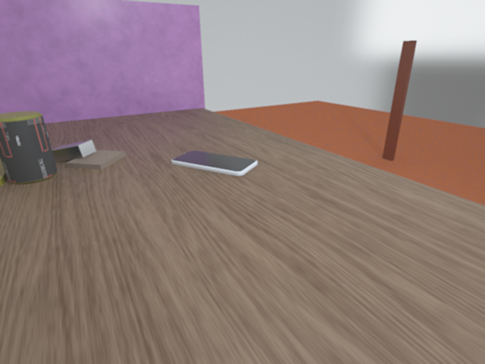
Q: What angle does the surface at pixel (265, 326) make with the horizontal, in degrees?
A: 0
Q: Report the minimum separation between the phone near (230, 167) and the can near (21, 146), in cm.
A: 20.2
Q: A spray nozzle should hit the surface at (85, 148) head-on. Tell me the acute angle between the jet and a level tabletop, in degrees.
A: 12
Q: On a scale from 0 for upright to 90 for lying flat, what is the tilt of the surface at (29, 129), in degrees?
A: 0
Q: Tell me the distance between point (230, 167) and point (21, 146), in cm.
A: 33.8
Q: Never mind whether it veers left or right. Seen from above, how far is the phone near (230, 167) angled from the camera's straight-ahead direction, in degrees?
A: 62
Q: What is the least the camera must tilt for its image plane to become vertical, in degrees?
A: 23
